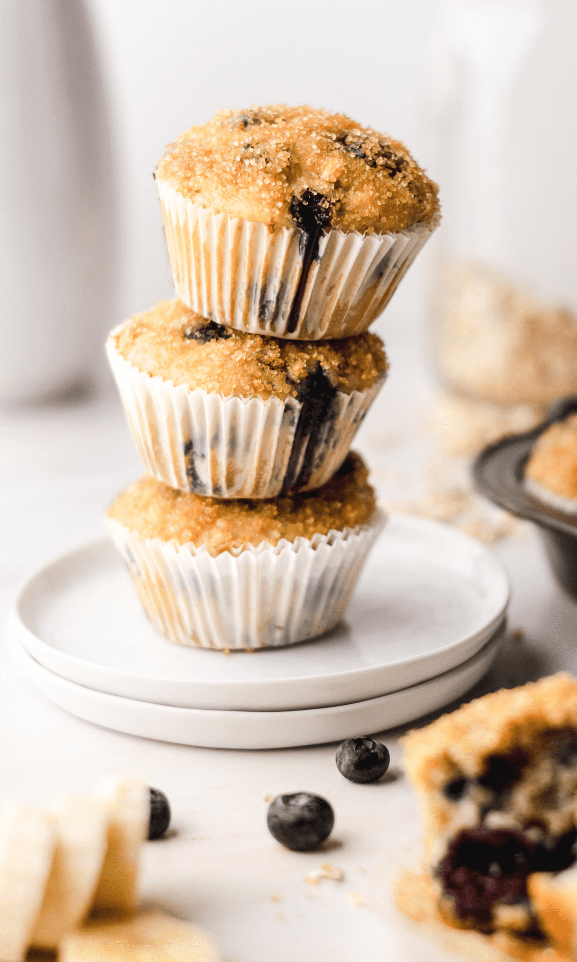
How big is the white ceramic plate at (343, 664) along its longest side? Use a full sentence.

The longest side of the white ceramic plate at (343, 664) is approximately 13.5 centimetres.

Along its longest axis, how long is the muffin crust at (299, 171)? Use a full sentence.

The actual length of the muffin crust at (299, 171) is close to 6.9 centimetres.

Find the real distance, not the image one, between the pleated cupcake wrapper at (274, 265) and the muffin crust at (299, 171). Use a full sentence.

The vector from the pleated cupcake wrapper at (274, 265) to the muffin crust at (299, 171) has a length of 2.4 centimetres.

